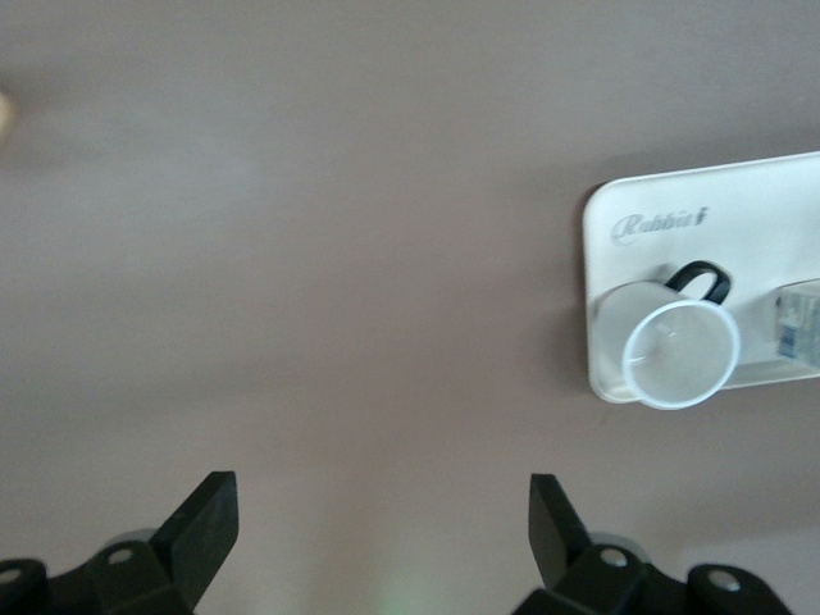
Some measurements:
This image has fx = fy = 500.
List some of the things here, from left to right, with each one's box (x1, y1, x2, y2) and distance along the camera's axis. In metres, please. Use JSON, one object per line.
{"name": "white tray", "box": [583, 152, 820, 402], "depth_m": 0.459}
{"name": "white mug", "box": [593, 261, 741, 410], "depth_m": 0.487}

